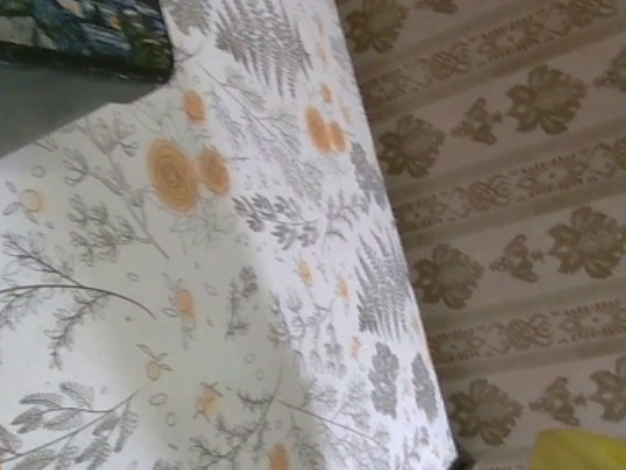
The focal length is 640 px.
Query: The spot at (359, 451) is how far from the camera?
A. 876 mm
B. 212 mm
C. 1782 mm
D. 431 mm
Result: D
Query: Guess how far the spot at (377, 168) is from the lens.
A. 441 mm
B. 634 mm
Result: B
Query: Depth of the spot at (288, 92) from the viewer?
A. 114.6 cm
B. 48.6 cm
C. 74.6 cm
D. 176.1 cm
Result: B
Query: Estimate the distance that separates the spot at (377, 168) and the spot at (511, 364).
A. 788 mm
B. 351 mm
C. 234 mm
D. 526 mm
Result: C
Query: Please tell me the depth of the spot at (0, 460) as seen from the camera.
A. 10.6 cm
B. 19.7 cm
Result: B
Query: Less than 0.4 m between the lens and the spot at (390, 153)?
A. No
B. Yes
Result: A
